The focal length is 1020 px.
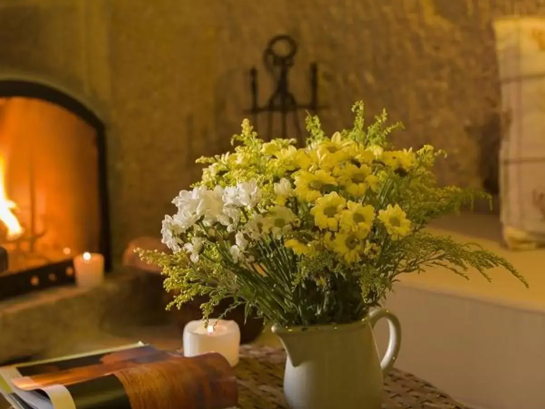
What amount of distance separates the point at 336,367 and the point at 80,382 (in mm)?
307

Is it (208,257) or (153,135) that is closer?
(208,257)

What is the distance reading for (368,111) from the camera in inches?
121

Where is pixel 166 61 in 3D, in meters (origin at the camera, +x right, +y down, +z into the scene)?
(-0.33, -0.45, 3.15)

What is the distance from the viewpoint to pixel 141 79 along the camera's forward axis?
10.2ft

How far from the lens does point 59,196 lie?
302cm

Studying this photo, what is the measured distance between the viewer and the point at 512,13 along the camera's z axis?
2.69 meters

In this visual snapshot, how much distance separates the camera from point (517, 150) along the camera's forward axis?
89.3 inches

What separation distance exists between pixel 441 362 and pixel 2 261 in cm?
90

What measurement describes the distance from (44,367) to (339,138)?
50cm

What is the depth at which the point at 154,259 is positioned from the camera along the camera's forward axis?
1.26 meters

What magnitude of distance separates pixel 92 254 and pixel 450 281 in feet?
4.39

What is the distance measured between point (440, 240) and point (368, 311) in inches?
4.8

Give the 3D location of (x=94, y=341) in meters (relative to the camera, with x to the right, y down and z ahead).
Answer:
(-0.51, 0.40, 2.90)

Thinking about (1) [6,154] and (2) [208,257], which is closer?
(2) [208,257]

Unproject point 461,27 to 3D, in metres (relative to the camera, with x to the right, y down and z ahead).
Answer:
(0.50, -0.47, 2.79)

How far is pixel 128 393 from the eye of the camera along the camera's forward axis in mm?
1206

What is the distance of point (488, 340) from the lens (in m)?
1.93

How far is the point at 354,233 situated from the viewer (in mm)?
1125

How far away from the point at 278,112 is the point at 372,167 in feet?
6.73

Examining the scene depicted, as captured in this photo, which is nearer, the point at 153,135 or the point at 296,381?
the point at 296,381
